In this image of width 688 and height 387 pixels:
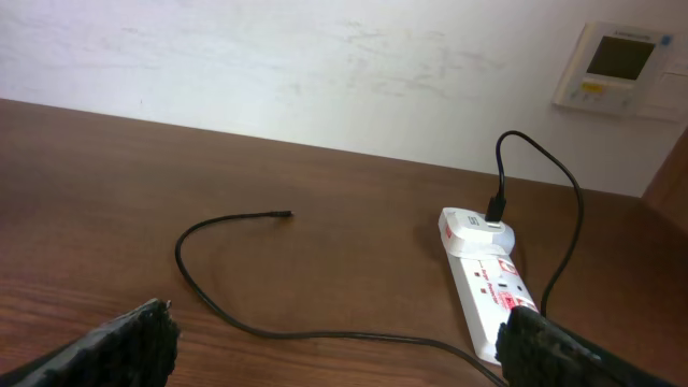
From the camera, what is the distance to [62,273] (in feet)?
1.000

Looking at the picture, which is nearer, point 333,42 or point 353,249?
point 353,249

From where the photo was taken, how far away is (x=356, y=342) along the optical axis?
11.33 inches

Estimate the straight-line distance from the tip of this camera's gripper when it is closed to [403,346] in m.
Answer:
0.223

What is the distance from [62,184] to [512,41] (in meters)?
0.643

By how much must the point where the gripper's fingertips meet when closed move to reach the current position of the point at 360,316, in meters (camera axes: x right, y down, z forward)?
(0.018, 0.076, 0.217)

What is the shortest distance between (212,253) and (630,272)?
1.643 feet

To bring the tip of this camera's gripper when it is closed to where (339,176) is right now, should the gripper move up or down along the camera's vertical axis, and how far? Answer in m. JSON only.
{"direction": "up", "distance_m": 0.059}

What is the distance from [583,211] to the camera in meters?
0.546

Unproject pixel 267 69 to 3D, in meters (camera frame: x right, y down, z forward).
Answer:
(-0.119, -0.198, 0.561)

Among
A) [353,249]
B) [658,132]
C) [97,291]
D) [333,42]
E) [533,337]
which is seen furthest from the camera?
[658,132]

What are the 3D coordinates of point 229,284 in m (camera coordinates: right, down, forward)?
(-0.103, 0.085, 0.322)

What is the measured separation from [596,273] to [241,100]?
22.33 inches

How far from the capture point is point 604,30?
50.1 centimetres

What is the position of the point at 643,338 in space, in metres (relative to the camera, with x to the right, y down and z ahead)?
(0.296, 0.143, 0.338)

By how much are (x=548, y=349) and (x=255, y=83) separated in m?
0.573

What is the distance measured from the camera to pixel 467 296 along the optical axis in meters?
0.328

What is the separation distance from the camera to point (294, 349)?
274 mm

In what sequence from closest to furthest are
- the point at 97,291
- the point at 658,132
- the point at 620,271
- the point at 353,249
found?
the point at 97,291 → the point at 353,249 → the point at 620,271 → the point at 658,132

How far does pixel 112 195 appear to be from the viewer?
0.414 metres

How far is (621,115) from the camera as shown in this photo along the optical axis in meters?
0.558

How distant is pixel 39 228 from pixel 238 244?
7.76 inches

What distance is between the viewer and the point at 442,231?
15.17 inches

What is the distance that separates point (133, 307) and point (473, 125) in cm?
54.2

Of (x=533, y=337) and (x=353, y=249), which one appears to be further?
(x=353, y=249)

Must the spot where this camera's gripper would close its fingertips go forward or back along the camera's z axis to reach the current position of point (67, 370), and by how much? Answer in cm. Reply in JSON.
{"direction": "back", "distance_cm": 3.5}

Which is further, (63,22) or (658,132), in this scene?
(658,132)
